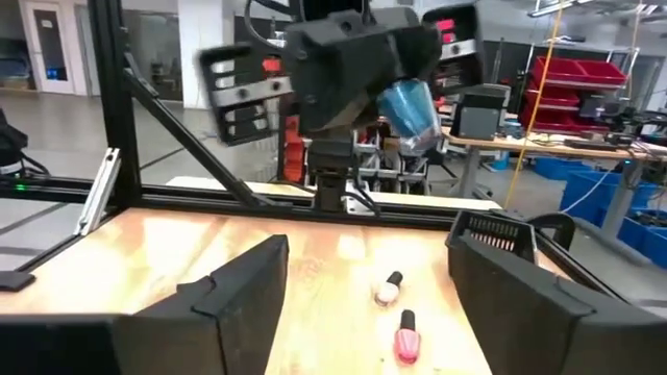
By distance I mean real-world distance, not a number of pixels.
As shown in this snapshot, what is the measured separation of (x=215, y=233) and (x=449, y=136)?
6.078 feet

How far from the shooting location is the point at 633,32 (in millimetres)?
4322

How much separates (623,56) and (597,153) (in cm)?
342.9

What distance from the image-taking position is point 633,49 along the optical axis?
426.1 centimetres

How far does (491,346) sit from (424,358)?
0.281 meters

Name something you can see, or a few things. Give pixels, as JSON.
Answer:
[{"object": "blue bottle", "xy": [409, 113]}]

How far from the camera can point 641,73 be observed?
4.383 meters

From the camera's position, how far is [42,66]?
4.529 metres

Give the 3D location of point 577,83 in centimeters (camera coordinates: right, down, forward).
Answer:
(255.9, -112.3, 354.1)

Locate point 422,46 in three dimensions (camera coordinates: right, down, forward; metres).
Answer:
(0.035, -0.059, 0.137)

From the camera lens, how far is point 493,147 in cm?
206.2

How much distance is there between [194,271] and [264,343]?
39.4cm

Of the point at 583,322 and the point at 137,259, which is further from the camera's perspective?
the point at 137,259

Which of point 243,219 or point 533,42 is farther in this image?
point 533,42

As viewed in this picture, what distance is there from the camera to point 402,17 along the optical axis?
0.564 feet

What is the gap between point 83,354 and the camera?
1.41 inches

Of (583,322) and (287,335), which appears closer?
(583,322)

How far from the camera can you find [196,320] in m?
0.055
